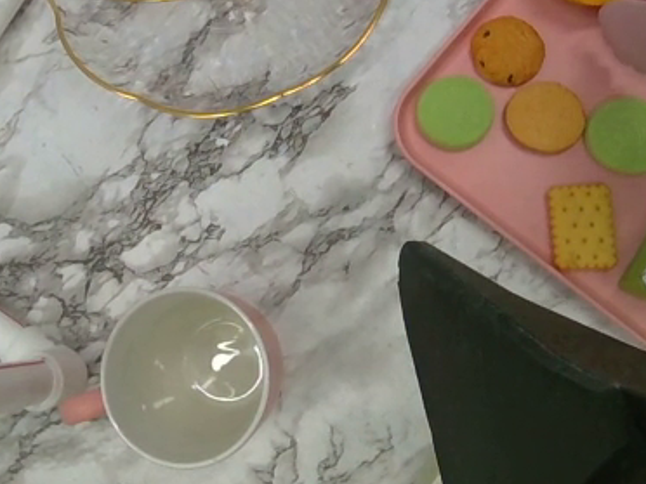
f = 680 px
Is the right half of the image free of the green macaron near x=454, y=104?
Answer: no
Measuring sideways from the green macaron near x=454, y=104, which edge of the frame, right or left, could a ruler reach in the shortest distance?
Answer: right
